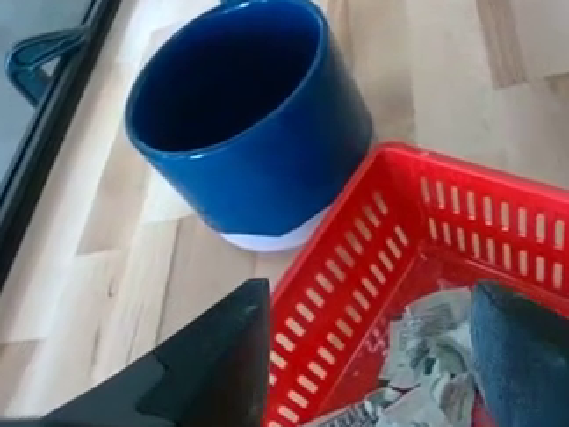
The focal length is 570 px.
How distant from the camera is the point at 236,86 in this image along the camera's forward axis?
0.310 metres

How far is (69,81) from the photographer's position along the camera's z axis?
0.457 metres

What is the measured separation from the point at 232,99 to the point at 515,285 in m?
0.174

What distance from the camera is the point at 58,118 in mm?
441

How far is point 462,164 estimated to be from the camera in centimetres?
21.0

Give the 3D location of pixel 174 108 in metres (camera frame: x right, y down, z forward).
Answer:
(-0.055, -0.054, 0.293)

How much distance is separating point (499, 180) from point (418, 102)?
4.97 inches

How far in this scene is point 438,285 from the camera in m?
0.245

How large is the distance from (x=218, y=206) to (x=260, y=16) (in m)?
0.100

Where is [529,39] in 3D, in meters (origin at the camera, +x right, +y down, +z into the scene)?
(0.137, -0.097, 0.306)

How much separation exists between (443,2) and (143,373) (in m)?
0.343

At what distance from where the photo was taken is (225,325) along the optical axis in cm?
8.5

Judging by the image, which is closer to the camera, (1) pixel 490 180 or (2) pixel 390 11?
(1) pixel 490 180

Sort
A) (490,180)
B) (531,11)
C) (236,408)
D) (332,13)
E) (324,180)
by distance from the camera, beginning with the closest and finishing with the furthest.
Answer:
(236,408) → (490,180) → (324,180) → (531,11) → (332,13)

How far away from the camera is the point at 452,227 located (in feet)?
0.773

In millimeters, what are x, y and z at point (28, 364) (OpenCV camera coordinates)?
(-141, 84, 325)

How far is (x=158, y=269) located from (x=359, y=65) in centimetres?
17.2

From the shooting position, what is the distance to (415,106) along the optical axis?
1.030 feet

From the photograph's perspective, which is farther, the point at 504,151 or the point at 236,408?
the point at 504,151

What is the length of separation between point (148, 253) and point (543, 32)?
10.09 inches

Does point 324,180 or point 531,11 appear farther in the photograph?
point 531,11

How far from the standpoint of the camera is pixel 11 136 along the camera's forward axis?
2.108 m

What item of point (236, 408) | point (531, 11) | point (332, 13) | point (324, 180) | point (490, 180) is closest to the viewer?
point (236, 408)
